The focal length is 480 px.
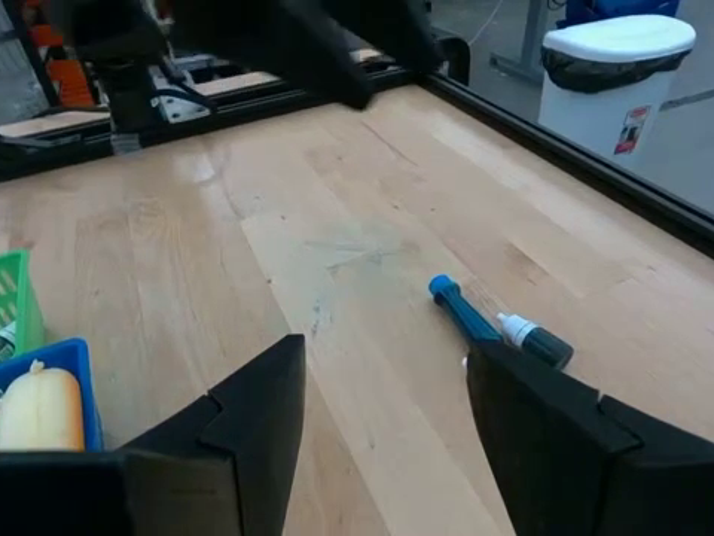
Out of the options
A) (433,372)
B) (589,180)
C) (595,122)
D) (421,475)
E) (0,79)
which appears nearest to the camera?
(421,475)

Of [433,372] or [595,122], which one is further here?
[595,122]

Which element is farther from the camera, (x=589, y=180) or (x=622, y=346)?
(x=589, y=180)

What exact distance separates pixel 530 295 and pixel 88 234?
377 mm

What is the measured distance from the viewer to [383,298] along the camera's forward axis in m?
0.34

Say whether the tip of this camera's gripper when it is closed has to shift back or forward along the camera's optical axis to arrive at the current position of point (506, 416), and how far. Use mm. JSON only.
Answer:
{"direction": "back", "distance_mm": 23}

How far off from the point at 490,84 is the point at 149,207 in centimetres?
285.1

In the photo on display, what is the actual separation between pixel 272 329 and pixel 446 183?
0.23 meters

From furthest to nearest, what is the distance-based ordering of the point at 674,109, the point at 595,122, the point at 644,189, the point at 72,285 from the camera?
the point at 674,109 > the point at 595,122 > the point at 644,189 > the point at 72,285

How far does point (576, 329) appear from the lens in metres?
0.31

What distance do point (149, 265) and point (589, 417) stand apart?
0.38 m

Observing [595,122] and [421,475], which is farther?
[595,122]

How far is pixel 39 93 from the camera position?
2.28m

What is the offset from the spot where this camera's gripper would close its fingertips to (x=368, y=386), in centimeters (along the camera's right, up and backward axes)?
(0.0, -5.1, -17.7)

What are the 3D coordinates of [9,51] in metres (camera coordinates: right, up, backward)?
(-1.594, 0.992, -2.131)

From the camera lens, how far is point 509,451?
0.09 m

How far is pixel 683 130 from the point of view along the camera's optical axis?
2.31 m

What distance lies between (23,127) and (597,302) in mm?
682

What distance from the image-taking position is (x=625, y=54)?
1406mm

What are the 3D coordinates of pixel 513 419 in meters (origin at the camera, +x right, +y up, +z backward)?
(0.027, -0.026, -0.084)

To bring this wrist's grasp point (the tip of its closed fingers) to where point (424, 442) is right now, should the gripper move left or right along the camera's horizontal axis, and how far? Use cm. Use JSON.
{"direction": "right", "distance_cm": 2.9}

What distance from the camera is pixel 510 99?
2716 mm

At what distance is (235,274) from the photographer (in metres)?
0.37

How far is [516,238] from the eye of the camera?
38.7 centimetres

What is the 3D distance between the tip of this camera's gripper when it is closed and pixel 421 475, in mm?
161

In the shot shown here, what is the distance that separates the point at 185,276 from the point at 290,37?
24.9cm

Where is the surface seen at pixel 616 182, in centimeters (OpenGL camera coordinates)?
(21.9, 7.2, -41.4)
